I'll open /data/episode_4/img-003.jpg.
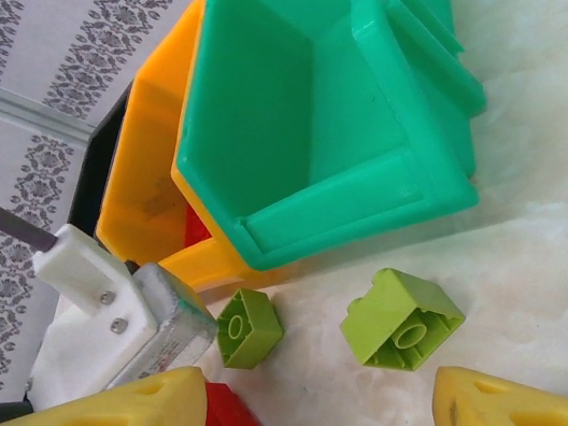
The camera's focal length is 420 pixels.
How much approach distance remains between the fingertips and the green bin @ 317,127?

19.0 centimeters

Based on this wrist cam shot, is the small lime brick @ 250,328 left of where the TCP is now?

yes

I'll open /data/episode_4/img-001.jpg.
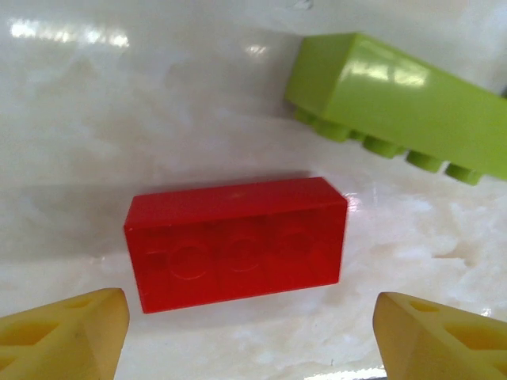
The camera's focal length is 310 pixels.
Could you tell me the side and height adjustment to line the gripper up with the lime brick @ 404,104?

3.7 centimeters to the right and 5.8 centimeters up

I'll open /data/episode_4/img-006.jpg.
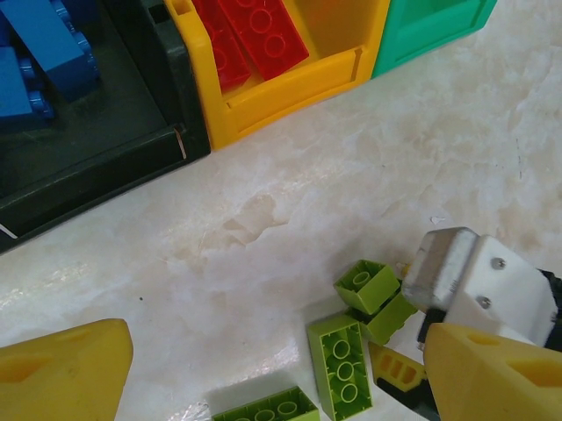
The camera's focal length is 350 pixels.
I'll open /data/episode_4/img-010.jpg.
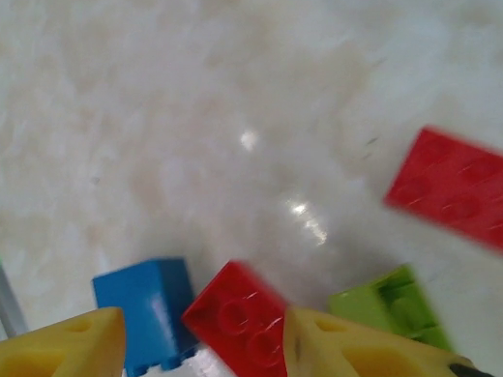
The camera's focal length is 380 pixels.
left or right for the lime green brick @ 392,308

right

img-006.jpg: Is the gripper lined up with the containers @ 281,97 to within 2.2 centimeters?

no

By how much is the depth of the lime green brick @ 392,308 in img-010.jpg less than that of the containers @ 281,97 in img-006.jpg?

6.6 centimeters

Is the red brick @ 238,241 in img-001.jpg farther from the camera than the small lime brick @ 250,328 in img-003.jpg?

no

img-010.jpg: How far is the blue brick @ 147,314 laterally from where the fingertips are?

2.2 centimeters to the left

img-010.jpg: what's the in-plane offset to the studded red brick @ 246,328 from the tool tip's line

1.7 centimeters to the right and 4.3 centimeters down

